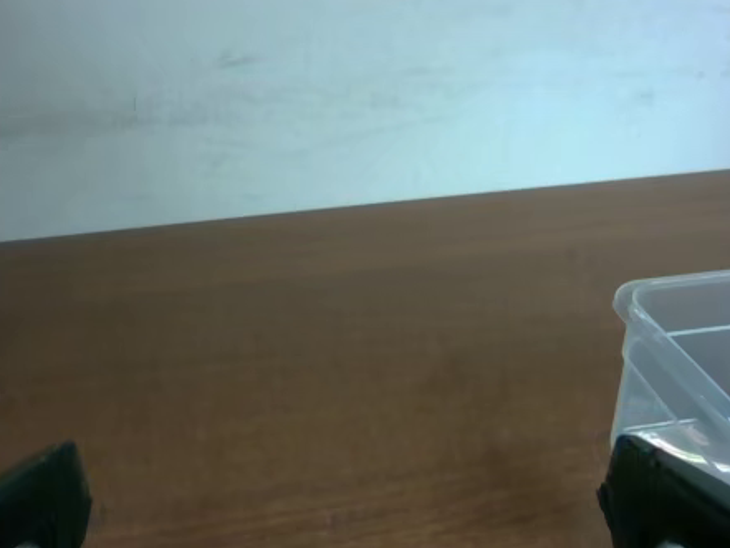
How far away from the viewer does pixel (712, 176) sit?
658 mm.
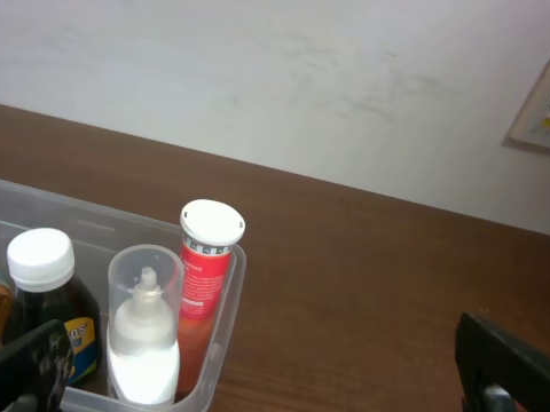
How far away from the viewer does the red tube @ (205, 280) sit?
202 mm.
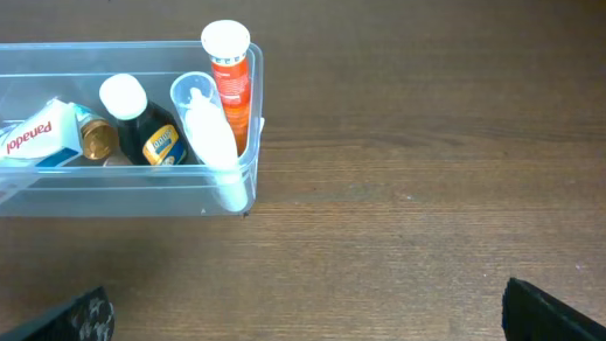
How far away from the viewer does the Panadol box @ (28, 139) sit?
320 mm.
